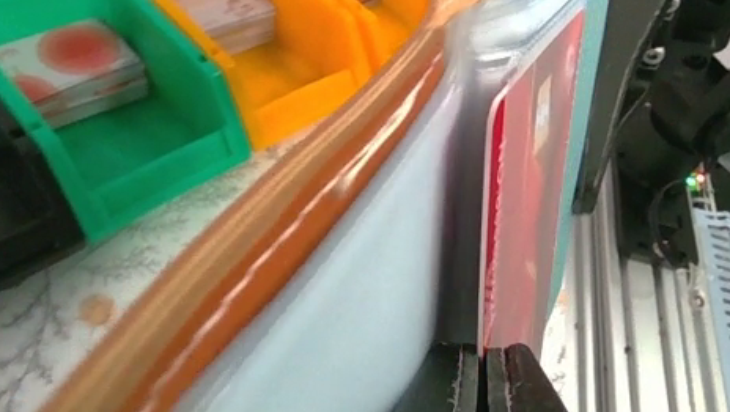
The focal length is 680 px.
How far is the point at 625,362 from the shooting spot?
1.602ft

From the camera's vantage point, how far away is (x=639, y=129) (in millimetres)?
552

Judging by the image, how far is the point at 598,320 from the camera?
1.657 feet

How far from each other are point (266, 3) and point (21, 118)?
0.229 m

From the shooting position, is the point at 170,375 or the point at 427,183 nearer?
the point at 170,375

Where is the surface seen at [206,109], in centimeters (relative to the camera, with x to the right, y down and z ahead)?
(-11.0, -7.0, 50.2)

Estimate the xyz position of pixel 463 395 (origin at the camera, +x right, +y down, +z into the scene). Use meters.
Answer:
(0.011, 0.021, 0.078)

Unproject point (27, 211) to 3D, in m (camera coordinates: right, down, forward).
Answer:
(-0.215, 0.002, 0.479)

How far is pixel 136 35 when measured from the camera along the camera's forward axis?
1.729ft

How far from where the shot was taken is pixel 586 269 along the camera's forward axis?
20.87 inches

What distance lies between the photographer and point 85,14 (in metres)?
0.535

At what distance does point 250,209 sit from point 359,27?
490 millimetres

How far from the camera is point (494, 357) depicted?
0.087 meters

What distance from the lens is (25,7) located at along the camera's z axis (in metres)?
0.504

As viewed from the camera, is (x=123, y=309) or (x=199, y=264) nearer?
(x=199, y=264)

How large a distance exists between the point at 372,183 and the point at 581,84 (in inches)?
2.83

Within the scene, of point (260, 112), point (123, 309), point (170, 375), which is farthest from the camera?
point (260, 112)

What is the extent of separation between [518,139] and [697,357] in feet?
1.558

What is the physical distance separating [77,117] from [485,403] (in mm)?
500

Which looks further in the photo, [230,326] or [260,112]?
[260,112]

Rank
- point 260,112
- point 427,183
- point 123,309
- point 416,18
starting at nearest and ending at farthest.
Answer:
1. point 427,183
2. point 123,309
3. point 260,112
4. point 416,18

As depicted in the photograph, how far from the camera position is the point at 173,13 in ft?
1.659

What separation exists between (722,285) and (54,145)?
502mm
